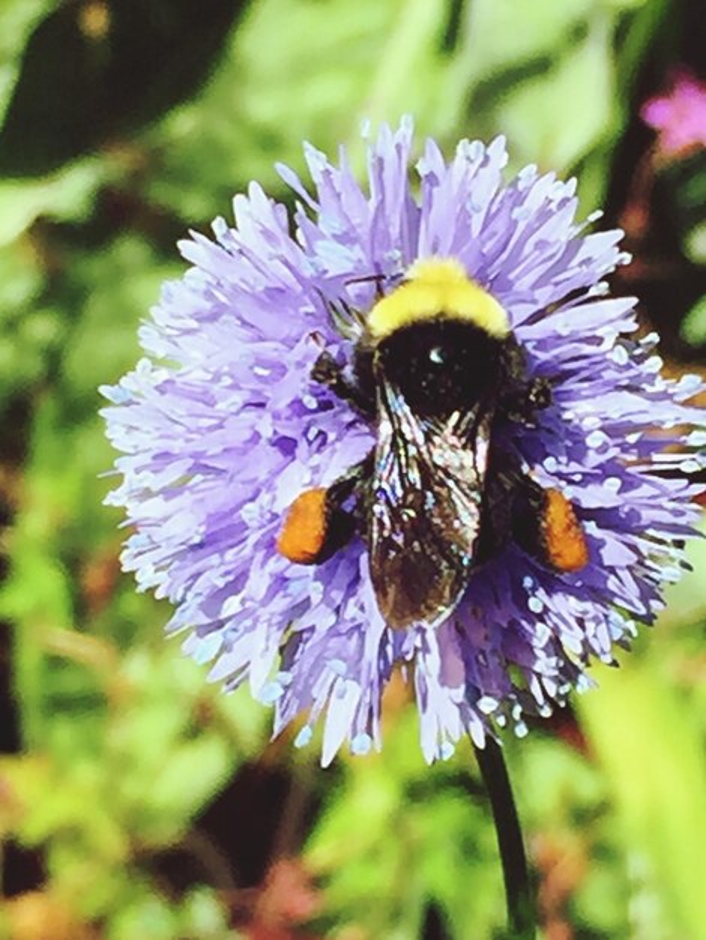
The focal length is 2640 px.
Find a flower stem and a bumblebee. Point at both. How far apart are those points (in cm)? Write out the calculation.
Flower stem: pixel (508, 843), depth ≈ 11.8 cm
Bumblebee: pixel (434, 451), depth ≈ 11.0 cm
Gap in the image plane ≈ 1.8 cm
Depth gap = 11.8 − 11.0 = 0.8 cm
Straight-line distance = √(gap in the image plane² + depth gap²) = √(1.8² + 0.8²) = 2.0 cm
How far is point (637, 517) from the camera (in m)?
0.118
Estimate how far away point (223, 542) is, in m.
0.119
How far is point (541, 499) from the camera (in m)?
0.114
